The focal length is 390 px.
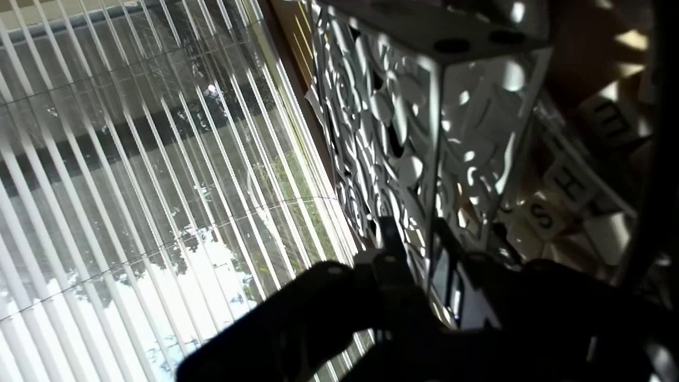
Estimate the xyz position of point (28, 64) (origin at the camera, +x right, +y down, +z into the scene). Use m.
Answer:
(-0.375, -0.154, 0.466)

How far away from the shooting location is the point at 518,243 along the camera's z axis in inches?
7.32

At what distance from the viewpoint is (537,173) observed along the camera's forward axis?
0.155m

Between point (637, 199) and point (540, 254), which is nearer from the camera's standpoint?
point (637, 199)

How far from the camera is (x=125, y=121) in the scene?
485 millimetres

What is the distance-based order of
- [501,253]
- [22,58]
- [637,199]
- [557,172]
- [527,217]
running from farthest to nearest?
[22,58] > [501,253] > [527,217] > [557,172] > [637,199]

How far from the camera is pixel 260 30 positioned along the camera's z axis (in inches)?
19.95

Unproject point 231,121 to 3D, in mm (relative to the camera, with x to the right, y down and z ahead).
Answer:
(-143, -93, 502)

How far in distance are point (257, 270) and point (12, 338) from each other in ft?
0.949

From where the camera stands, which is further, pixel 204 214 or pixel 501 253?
pixel 204 214

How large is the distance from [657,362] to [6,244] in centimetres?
59.6

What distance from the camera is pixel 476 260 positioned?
12.5 centimetres

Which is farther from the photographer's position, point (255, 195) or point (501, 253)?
point (255, 195)

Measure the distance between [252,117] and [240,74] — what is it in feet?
0.194

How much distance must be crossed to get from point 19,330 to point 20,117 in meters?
0.252

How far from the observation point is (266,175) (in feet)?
1.634

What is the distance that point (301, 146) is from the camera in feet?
1.643

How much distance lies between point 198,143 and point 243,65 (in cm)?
11.7

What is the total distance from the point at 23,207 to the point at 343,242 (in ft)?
1.263

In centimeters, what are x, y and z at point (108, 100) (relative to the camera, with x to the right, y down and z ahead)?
(-29.0, -11.6, 48.3)

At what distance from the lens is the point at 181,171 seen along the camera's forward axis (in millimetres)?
490

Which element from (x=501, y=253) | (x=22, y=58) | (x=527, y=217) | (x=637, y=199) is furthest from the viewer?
(x=22, y=58)

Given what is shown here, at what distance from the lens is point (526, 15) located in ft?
0.428
